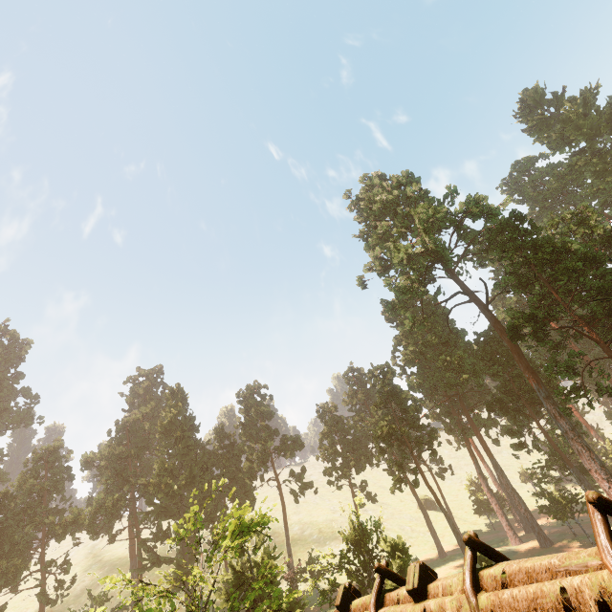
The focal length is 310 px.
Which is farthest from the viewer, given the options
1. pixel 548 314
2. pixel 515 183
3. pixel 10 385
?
pixel 515 183

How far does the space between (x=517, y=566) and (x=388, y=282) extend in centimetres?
3371

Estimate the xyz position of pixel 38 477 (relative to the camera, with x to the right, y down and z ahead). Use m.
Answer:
(-38.92, 25.00, 44.56)

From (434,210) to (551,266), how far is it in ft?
42.1

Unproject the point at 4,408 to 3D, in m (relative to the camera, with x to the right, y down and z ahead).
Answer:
(-54.13, 18.45, 54.91)

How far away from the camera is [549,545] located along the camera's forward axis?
107 ft

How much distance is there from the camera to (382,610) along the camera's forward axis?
4.74 metres

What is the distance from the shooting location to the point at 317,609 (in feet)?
115

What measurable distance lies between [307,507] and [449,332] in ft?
192

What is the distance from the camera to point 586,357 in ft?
137

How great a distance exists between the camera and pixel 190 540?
4334 cm

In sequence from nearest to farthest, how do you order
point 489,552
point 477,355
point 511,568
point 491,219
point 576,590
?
point 576,590 < point 511,568 < point 489,552 < point 491,219 < point 477,355

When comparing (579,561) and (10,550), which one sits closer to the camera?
(579,561)

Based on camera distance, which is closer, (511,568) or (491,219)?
(511,568)

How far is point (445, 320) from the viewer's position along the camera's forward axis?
45.5 metres

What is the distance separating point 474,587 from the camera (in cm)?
372

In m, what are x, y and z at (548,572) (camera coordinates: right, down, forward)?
(2.58, 2.84, 3.26)

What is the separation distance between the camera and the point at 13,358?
59.7 m

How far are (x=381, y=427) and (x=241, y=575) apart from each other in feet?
67.7

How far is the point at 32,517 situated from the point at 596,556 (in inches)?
2254

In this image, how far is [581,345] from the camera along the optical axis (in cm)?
5138

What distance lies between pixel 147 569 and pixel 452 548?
42556mm

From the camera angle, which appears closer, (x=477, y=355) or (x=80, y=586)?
(x=477, y=355)
